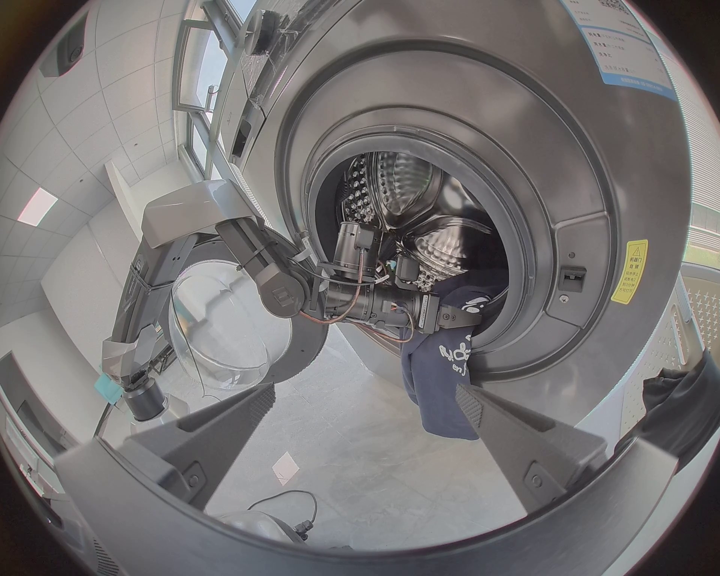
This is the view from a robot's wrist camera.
> Quick one: point <430, 301> or point <537, 323>, which is farther out from the camera? Return JSON.
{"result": "point <430, 301>"}
> Quick one: point <282, 396> or point <284, 351>, which is farther out from the camera? Return JSON.
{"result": "point <282, 396>"}
> Quick one: point <318, 210> or point <324, 379>, which is farther out from the camera? Return JSON.
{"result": "point <324, 379>"}
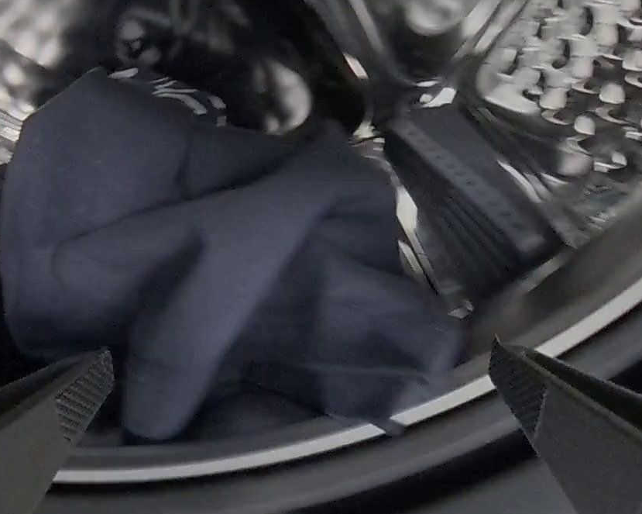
> Quick one: point <52, 25> or the garment near <215, 255>, which is farther out from the camera? Return JSON.
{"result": "point <52, 25>"}
